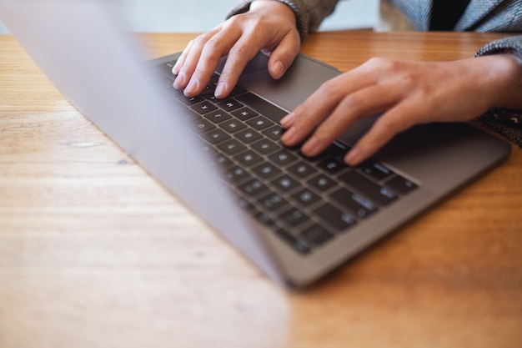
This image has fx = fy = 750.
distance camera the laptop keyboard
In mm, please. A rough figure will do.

624mm.

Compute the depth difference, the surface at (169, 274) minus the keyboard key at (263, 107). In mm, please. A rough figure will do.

-173mm.

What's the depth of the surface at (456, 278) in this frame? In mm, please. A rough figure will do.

552mm.

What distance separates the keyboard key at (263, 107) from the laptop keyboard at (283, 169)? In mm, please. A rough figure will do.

124mm.

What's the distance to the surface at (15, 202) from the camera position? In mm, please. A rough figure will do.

634mm.

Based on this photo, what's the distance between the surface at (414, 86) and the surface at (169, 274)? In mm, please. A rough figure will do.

275mm.

